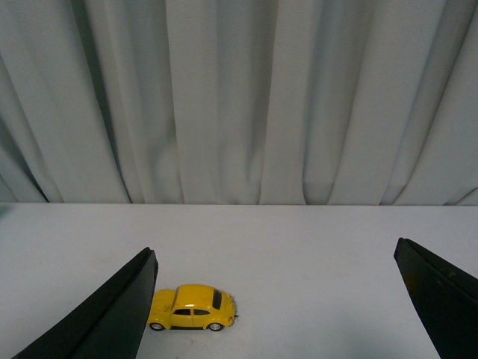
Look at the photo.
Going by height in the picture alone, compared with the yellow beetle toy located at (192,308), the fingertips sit higher.
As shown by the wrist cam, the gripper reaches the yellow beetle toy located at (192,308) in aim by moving down.
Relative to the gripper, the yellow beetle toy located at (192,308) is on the left.
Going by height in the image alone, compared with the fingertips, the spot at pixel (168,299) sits lower.
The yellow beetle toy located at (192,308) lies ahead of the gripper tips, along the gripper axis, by 14 cm.
